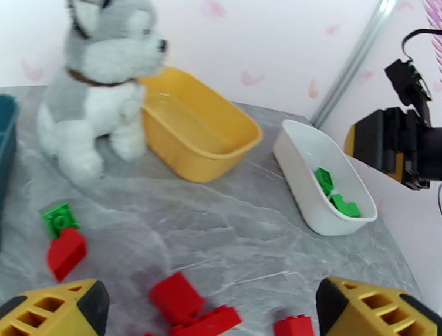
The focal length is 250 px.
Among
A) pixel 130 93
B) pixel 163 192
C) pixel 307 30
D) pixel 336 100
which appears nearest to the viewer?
pixel 130 93

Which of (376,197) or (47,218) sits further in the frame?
(376,197)

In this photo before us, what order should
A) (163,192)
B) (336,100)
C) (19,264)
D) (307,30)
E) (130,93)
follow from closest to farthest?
1. (19,264)
2. (130,93)
3. (163,192)
4. (307,30)
5. (336,100)

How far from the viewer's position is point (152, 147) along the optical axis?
343mm

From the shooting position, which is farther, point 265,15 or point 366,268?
point 265,15

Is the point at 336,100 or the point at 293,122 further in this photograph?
the point at 336,100

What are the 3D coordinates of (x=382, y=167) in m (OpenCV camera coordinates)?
(0.154, -0.002, 0.197)

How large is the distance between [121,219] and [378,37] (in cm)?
79.0

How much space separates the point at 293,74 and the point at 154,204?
49.8 cm

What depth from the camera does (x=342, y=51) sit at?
583 millimetres

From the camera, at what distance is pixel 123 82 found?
242mm

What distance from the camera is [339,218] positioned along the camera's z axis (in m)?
0.324

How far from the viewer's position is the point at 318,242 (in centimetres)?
35.7

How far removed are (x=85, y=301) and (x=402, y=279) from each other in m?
0.578

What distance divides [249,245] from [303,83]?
1.660 ft

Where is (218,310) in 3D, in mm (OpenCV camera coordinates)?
(-1, 131, 200)

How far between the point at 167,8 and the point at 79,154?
307mm

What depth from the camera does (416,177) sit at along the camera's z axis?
0.606 feet

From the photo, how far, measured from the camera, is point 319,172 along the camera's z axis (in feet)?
1.533

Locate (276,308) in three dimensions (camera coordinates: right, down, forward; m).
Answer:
(0.066, 0.164, 0.249)

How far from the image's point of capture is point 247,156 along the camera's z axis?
1.453 ft

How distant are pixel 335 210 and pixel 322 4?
48.2cm

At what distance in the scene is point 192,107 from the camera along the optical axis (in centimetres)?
46.3
